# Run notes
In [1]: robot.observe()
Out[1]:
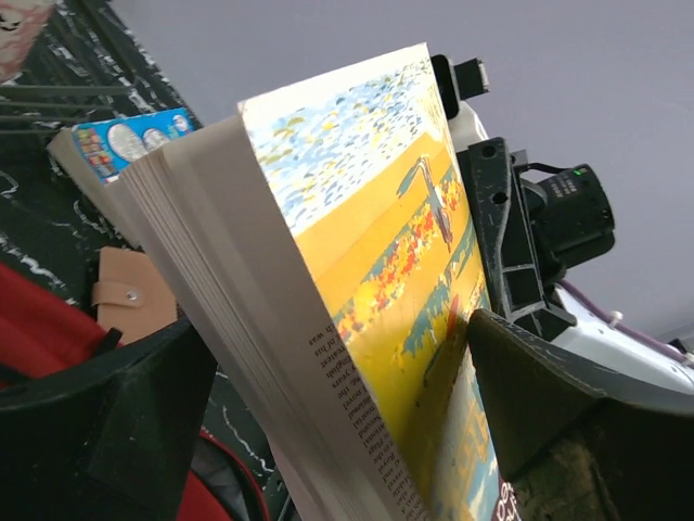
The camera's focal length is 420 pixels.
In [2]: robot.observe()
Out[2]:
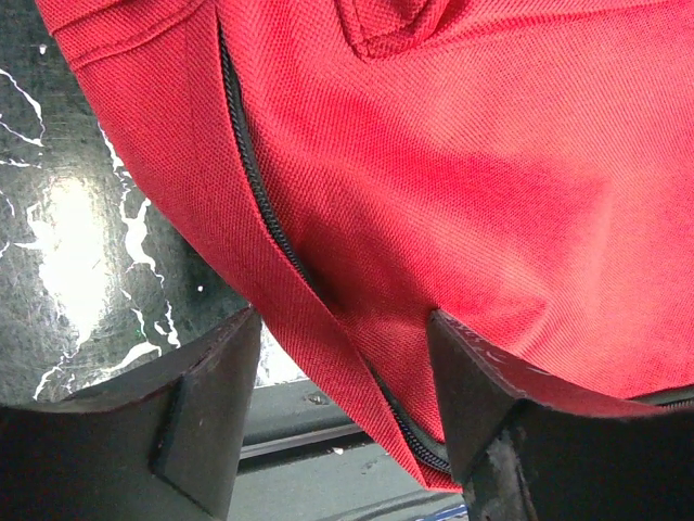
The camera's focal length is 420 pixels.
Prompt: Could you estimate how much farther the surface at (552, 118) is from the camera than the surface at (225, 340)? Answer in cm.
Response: 3.6 centimeters behind.

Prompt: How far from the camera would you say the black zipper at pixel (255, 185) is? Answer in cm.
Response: Depth: 11.6 centimeters.

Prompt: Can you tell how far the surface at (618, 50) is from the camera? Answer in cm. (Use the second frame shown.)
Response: It's 14.5 centimeters away.

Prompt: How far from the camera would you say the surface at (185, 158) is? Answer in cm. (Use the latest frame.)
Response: 12.0 centimeters or so.

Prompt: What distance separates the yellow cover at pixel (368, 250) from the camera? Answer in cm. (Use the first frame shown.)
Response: The depth is 10.1 centimeters.

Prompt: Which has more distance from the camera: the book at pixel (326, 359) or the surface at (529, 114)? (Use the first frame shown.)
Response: The surface at (529, 114) is further away.

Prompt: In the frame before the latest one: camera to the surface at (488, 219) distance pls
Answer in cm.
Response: The depth is 22.2 centimeters.

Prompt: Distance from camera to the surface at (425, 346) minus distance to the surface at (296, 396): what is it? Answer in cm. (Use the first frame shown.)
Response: Looks like 2.8 centimeters.

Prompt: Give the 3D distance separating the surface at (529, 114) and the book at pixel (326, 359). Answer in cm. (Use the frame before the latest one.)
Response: My estimate is 65.2 centimeters.

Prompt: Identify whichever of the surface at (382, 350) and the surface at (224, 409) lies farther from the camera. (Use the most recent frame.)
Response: the surface at (382, 350)

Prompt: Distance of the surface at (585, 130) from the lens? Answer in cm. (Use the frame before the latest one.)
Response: 62.1 centimeters from the camera.

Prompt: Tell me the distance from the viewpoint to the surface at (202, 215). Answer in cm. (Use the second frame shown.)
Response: 12.6 centimeters.

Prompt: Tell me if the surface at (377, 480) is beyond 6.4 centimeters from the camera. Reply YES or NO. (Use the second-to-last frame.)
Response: YES

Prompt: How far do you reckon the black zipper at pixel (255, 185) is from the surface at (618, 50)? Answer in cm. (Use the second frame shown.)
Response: 13.3 centimeters

